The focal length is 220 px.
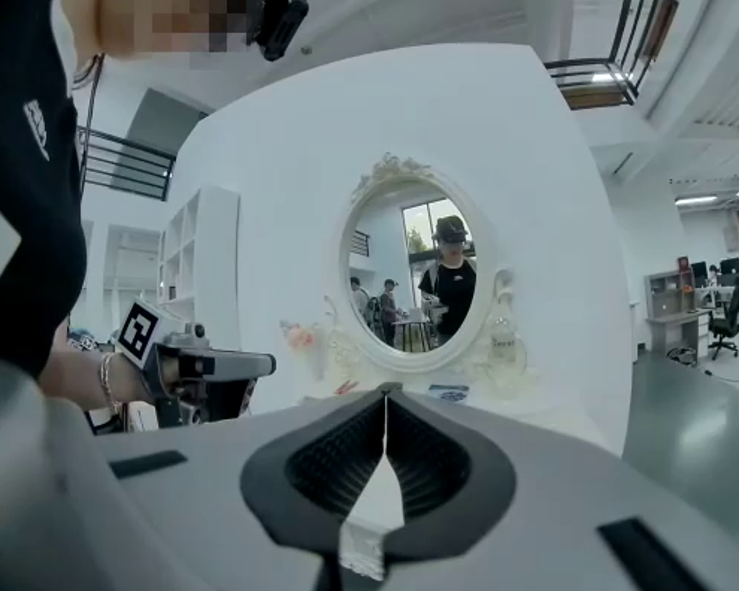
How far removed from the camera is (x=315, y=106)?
960mm

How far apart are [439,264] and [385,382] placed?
0.421 metres

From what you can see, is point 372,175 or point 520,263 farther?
point 372,175

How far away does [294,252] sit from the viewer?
997 millimetres

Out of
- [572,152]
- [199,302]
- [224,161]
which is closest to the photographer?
[572,152]

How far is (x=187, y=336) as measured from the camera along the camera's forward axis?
248 millimetres

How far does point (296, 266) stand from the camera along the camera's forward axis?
3.248 feet

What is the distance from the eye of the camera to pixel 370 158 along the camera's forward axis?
30.55 inches

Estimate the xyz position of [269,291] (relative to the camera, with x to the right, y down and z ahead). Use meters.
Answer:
(-0.502, -0.015, 1.095)

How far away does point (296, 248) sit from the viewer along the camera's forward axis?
993 mm

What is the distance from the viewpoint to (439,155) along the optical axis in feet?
2.105

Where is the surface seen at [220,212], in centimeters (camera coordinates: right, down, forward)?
(-92.2, -49.1, 120.9)

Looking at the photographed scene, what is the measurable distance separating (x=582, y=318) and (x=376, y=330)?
642mm

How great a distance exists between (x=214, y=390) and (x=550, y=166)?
904mm

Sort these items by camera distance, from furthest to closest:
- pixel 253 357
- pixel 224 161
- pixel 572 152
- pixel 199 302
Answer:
pixel 224 161 → pixel 199 302 → pixel 572 152 → pixel 253 357

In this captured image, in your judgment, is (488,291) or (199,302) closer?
(488,291)

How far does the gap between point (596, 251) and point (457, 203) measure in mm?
423

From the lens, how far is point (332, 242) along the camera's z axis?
0.822 m

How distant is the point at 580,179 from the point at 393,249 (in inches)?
25.03

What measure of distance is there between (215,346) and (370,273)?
1023 mm

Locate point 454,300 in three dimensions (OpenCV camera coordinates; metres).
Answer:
(0.255, 0.017, 0.647)

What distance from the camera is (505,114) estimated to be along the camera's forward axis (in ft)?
1.732
